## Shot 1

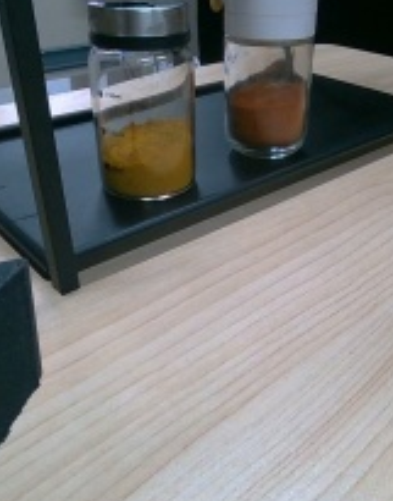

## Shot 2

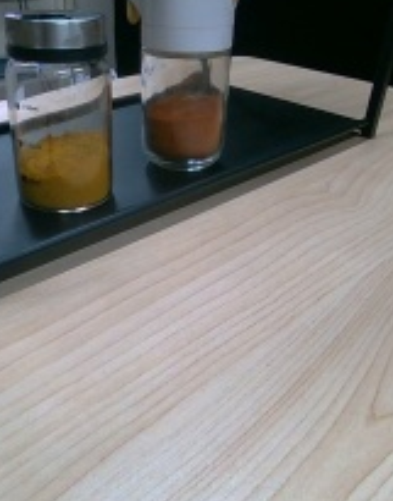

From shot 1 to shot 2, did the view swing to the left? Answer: No.
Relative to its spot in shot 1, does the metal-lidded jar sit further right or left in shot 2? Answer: Left.
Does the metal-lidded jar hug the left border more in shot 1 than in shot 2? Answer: No.
